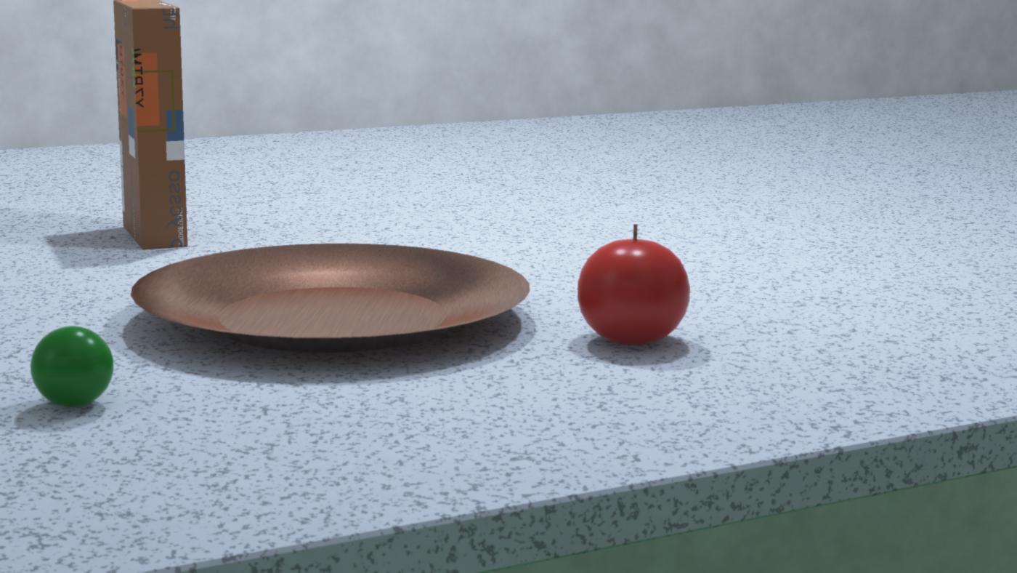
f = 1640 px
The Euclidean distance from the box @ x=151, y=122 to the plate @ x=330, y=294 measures 9.1 inches.
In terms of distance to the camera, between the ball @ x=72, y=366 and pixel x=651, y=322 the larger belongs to pixel x=651, y=322.
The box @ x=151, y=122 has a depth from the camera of 48.1 inches.
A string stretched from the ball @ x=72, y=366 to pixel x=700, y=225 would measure 25.6 inches.
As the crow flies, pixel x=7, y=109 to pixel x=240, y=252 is 26.1 inches.
